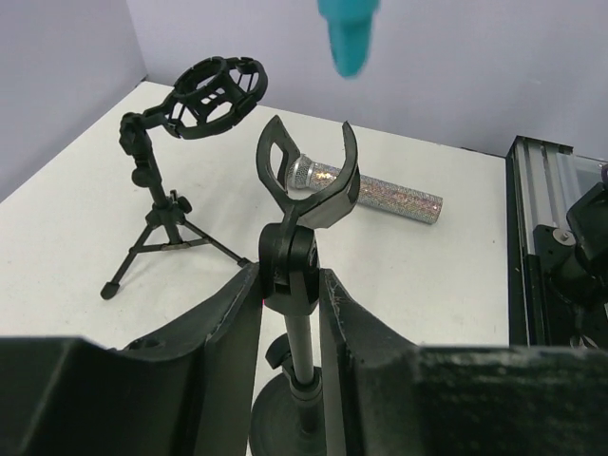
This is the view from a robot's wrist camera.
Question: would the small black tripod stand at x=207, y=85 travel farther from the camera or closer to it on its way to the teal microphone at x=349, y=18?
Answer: closer

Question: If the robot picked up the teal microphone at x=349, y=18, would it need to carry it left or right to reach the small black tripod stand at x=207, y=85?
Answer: left

